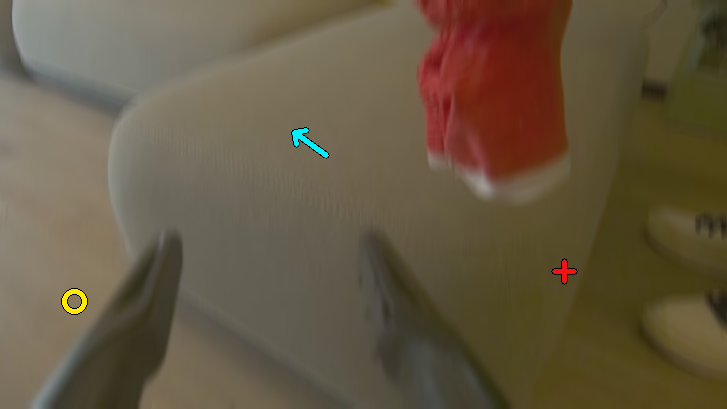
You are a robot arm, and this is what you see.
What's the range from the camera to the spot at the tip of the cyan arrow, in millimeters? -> 466 mm.
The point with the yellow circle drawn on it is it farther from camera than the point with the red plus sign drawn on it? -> yep
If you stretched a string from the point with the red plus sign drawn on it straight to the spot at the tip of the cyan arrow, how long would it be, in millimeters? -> roughly 285 mm
